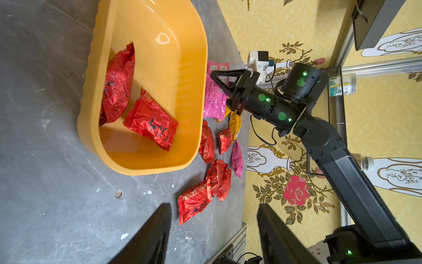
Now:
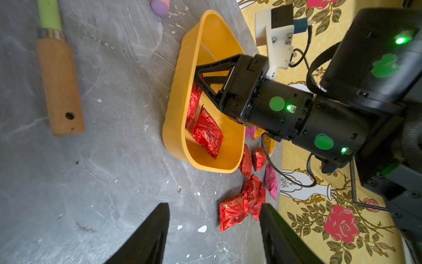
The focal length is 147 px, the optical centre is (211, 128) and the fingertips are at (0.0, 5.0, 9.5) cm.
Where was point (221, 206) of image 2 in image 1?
[180, 199]
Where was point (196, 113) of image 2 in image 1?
[128, 99]
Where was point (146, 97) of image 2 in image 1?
[37, 76]
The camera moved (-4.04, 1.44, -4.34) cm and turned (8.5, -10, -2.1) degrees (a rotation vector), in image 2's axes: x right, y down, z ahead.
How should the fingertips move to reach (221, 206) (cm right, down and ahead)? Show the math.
Match in image 1: (180, 199)
Lens distortion: small
With the camera's turn undone = (180, 199) rotated by (-8.5, 10, 2.1) degrees = (201, 225)
Disparity in x = 201 − 221 = -20 px
Pixels from centre = 201 − 211 = -10 px
Depth = (focal length × move right − pixels from centre × move ahead) ÷ disparity = (147 × (-4.04) − (-10) × (-4.34)) ÷ (-20) = (-593.88 − 43.4) ÷ (-20) = -637.28 ÷ (-20) = 31.9 cm
Right of the camera ≈ 2.1 cm
Down from the camera ≈ 16.0 cm
From the fingertips = (right, down, depth) − fingertips = (2.1, 16.0, 31.9) − (0.0, 5.0, 9.5) = (2.1, 11.0, 22.4) cm
Between the fingers? no
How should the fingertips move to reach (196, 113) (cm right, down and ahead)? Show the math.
Match in image 1: (128, 99)
Lens distortion: small
With the camera's turn undone = (128, 99) rotated by (-8.5, 10, 2.1) degrees = (161, 120)
Disparity in x = 161 − 196 = -35 px
Pixels from centre = 161 − 211 = -50 px
Depth = (focal length × move right − pixels from centre × move ahead) ÷ disparity = (147 × (-4.04) − (-50) × (-4.34)) ÷ (-35) = (-593.88 − 217) ÷ (-35) = -810.88 ÷ (-35) = 23.2 cm
Right of the camera ≈ -2.5 cm
Down from the camera ≈ -2.1 cm
From the fingertips = (right, down, depth) − fingertips = (-2.5, -2.1, 23.2) − (0.0, 5.0, 9.5) = (-2.5, -7.1, 13.7) cm
Between the fingers? no
